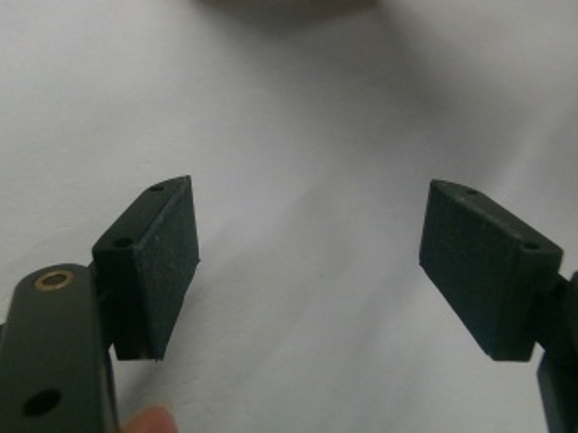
Operator: How far is the point at [233, 195] from me, looking through this camera?
Robot: roughly 13.6 cm
Operator: What's the depth to the point at [149, 192]?
Robot: roughly 9.4 cm
Operator: Depth estimate for the point at [161, 157], please.
Robot: roughly 13.6 cm
